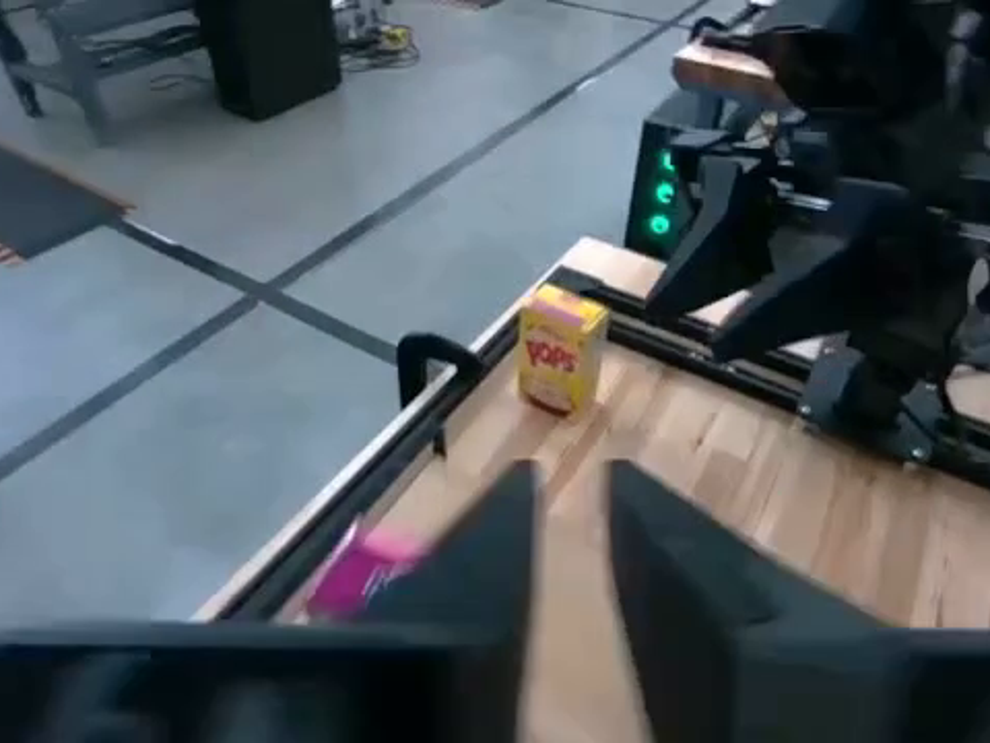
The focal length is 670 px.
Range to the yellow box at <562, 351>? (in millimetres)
637 mm

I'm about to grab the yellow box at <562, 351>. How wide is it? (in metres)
0.079 m

